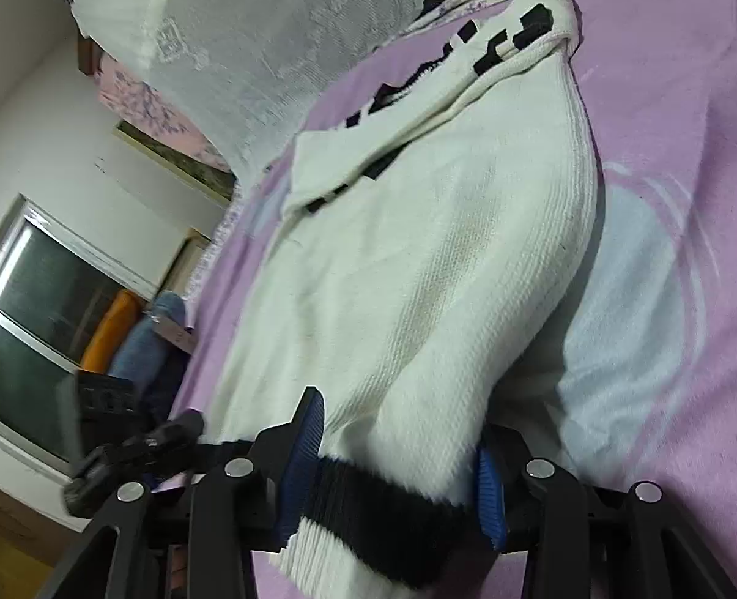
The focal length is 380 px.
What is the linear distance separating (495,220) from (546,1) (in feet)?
0.76

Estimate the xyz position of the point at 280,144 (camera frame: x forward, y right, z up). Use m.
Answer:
(1.037, -0.267, 0.460)

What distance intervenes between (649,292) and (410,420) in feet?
0.27

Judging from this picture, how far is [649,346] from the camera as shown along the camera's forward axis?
81 mm

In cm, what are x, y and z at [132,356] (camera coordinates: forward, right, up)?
(48.7, -36.0, -8.5)

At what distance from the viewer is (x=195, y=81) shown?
3.118 feet

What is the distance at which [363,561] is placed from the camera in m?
0.10

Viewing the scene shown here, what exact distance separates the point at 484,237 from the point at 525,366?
0.06m

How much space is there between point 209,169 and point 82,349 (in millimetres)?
1194

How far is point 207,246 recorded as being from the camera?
1760mm

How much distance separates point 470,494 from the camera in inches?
3.84

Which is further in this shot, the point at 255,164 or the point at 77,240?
the point at 77,240

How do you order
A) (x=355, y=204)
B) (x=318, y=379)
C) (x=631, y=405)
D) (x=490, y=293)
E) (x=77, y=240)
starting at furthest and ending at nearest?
(x=77, y=240), (x=355, y=204), (x=318, y=379), (x=490, y=293), (x=631, y=405)

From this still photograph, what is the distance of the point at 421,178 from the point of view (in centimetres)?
23.0

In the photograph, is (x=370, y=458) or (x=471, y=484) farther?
(x=370, y=458)

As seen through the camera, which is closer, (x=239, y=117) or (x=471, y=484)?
(x=471, y=484)

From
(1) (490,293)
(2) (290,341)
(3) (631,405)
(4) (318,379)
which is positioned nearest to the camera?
(3) (631,405)

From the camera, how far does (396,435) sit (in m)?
0.12

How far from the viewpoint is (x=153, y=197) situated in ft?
5.41

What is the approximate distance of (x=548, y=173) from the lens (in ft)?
0.44

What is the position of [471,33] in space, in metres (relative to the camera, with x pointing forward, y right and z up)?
(0.304, 0.101, 0.273)

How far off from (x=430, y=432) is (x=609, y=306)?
0.07 metres

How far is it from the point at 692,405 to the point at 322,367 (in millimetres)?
174
